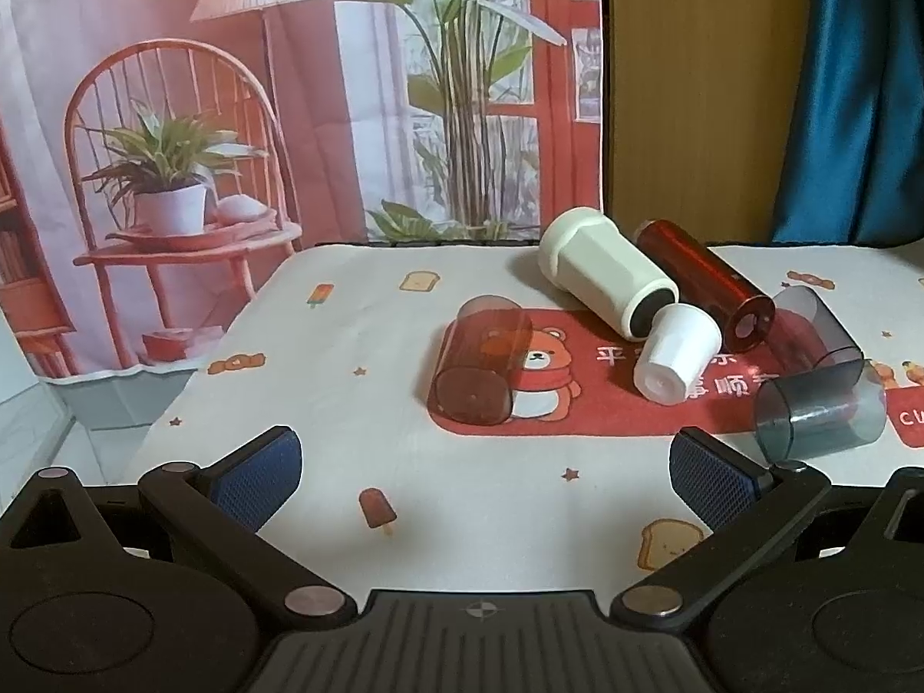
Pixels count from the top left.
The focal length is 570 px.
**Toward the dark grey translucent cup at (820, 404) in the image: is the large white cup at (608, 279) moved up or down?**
Down

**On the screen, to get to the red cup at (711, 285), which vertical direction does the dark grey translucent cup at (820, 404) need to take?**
Up

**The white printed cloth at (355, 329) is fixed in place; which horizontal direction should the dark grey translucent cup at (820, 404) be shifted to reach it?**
Left

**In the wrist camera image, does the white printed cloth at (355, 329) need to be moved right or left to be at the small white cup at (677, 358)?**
Right

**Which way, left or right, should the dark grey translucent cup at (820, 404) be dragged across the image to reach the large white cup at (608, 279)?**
Left

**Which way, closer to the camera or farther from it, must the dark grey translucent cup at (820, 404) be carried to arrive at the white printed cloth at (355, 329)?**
Farther

